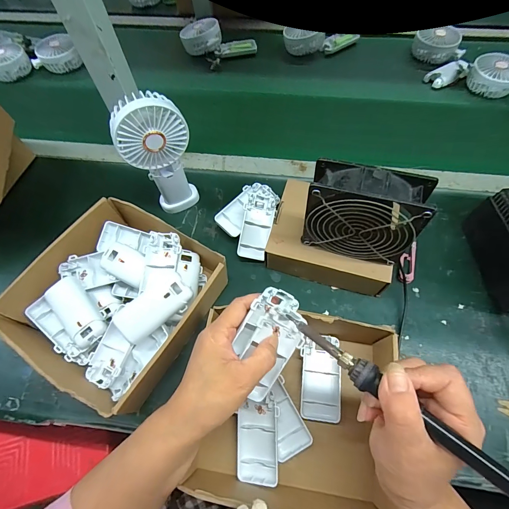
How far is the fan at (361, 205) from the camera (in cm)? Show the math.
Opposite edges: (307, 196), (434, 214)
Actual span ≈ 14.7 cm
Apparent span = √((434 − 307)² + (214 − 196)²) = 128 px
Focal length ≈ 300 px
Distance = focal length × actual span / apparent span = 300 × 14.7 / 128 = 34.5 cm
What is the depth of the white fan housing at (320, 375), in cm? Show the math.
Opposite edges: (307, 338), (307, 420)
Actual span ≈ 9.9 cm
Apparent span = 420 − 338 = 82 px
Distance = focal length × actual span / apparent span = 300 × 9.9 / 82 = 36.2 cm
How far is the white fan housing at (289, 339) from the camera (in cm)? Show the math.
Opposite edges: (301, 316), (248, 399)
Actual span ≈ 9.7 cm
Apparent span = √((301 − 248)² + (399 − 316)²) = 98 px
Distance = focal length × actual span / apparent span = 300 × 9.7 / 98 = 29.7 cm
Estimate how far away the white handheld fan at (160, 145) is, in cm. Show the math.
Opposite edges: (118, 102), (198, 201)
Actual span ≈ 17.7 cm
Apparent span = √((198 − 118)² + (201 − 102)²) = 127 px
Distance = focal length × actual span / apparent span = 300 × 17.7 / 127 = 41.8 cm
